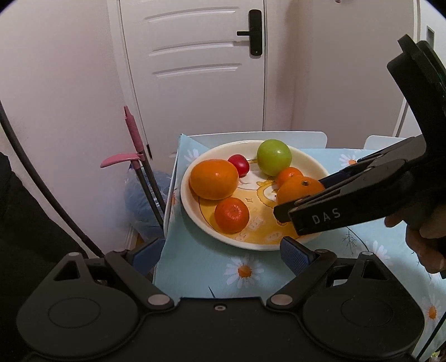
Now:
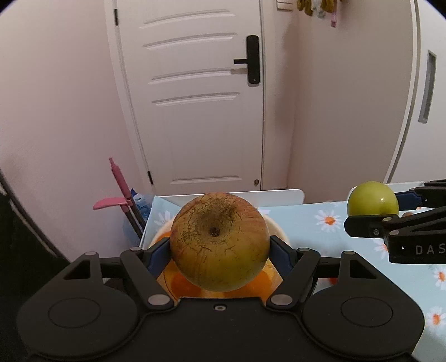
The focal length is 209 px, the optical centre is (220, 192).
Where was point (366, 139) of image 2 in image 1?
[372, 102]
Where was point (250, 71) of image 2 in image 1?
[252, 43]
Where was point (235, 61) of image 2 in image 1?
[237, 33]
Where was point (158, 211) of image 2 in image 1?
[186, 148]
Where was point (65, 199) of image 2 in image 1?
[66, 167]
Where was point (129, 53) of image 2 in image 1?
[129, 25]
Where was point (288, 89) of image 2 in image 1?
[289, 62]
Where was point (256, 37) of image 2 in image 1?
[259, 11]
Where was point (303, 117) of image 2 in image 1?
[305, 88]
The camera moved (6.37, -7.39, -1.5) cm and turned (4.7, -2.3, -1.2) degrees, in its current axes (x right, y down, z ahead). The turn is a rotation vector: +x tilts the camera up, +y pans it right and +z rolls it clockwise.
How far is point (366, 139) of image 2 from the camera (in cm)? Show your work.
Match in image 1: (372, 102)
Lens distortion: too large to triangulate
Depth by eye ≈ 48.9 cm
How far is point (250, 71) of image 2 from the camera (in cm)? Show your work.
Match in image 1: (252, 43)
Lens distortion: too large to triangulate
Depth by eye ≈ 94.3 cm
